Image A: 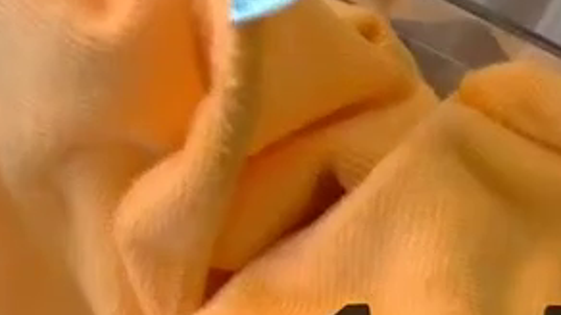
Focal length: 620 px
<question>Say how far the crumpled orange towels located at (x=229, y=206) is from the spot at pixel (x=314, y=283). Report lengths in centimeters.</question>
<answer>Roughly 3 centimeters</answer>
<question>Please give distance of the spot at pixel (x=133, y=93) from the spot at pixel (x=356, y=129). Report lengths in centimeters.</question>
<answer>Roughly 5 centimeters</answer>
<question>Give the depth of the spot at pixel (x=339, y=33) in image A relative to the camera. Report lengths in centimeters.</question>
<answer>Roughly 15 centimeters</answer>
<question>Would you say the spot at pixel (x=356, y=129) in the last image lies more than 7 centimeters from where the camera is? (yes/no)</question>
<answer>Yes</answer>
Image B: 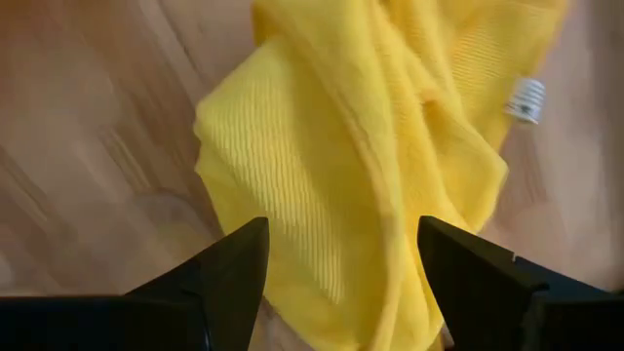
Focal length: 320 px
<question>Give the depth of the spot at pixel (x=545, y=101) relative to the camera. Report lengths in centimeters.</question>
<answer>Roughly 18 centimeters</answer>
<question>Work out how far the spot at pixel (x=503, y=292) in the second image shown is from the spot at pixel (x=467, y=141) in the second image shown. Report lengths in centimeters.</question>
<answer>Roughly 11 centimeters</answer>
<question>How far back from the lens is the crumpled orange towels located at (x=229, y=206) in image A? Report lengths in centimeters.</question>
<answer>Roughly 15 centimeters</answer>
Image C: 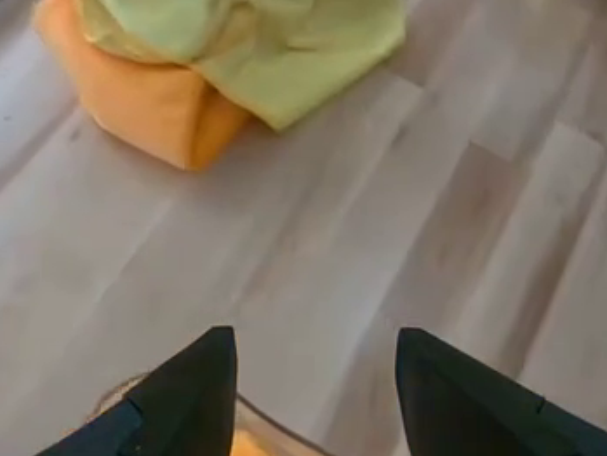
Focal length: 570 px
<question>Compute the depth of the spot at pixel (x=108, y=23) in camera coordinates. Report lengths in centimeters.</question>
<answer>Roughly 31 centimeters</answer>
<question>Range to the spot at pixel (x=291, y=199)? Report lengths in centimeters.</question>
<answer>Roughly 35 centimeters</answer>
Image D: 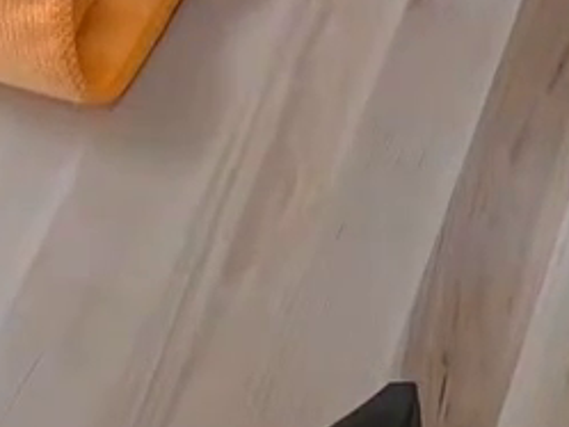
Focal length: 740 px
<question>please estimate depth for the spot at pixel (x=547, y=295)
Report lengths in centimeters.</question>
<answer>Roughly 27 centimeters</answer>
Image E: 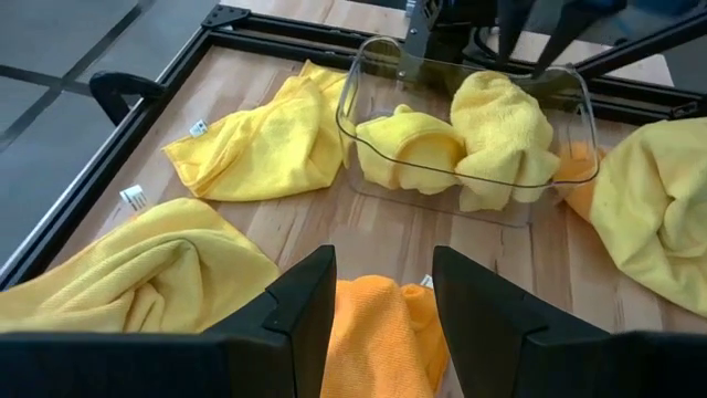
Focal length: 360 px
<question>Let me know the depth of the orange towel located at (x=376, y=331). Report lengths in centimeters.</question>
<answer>Roughly 28 centimeters</answer>
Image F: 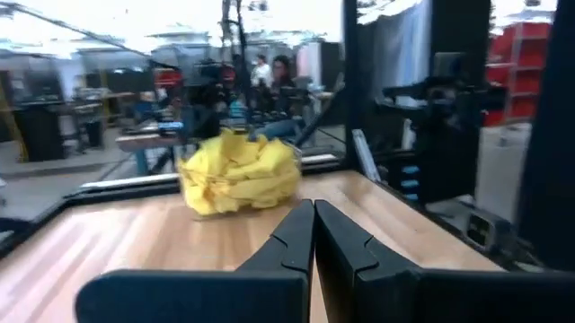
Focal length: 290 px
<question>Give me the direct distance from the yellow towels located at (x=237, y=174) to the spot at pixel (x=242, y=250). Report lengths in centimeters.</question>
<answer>Roughly 16 centimeters</answer>
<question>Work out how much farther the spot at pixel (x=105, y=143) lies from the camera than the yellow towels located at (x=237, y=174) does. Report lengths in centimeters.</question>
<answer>Roughly 383 centimeters</answer>
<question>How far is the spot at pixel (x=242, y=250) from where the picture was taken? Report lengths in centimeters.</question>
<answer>Roughly 46 centimeters</answer>
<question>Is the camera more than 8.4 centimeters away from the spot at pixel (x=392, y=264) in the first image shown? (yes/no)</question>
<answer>Yes</answer>
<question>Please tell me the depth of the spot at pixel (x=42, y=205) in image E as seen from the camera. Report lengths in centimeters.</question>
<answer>Roughly 139 centimeters</answer>
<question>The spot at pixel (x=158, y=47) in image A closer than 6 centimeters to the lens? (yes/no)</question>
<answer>No</answer>
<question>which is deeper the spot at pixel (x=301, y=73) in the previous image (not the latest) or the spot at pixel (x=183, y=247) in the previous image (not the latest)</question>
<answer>The spot at pixel (x=301, y=73) in the previous image (not the latest)</answer>
